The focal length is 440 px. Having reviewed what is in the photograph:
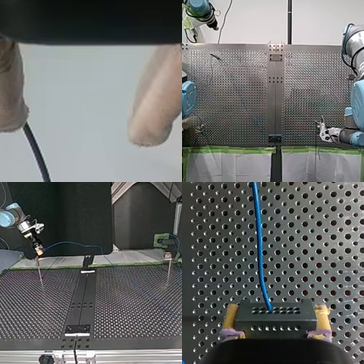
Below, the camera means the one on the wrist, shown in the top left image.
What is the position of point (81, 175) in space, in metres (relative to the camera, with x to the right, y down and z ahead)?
(-0.025, 0.218, 1.137)

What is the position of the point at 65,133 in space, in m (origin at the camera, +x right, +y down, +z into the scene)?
(-0.070, 0.118, 1.212)

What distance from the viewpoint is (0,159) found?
44.69 inches

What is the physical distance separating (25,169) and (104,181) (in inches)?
8.07

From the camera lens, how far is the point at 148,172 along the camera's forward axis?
114.2cm

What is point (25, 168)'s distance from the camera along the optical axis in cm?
111.9

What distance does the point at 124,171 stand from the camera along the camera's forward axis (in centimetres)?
114.4

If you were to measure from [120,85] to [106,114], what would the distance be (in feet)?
0.358

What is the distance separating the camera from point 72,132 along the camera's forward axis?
3.987 feet

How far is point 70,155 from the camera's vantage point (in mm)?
1174

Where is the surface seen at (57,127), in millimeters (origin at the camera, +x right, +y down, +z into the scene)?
(-95, 103, 1226)

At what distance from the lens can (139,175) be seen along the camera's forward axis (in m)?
1.138

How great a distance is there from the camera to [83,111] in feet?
4.110

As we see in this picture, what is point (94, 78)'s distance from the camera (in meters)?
1.321
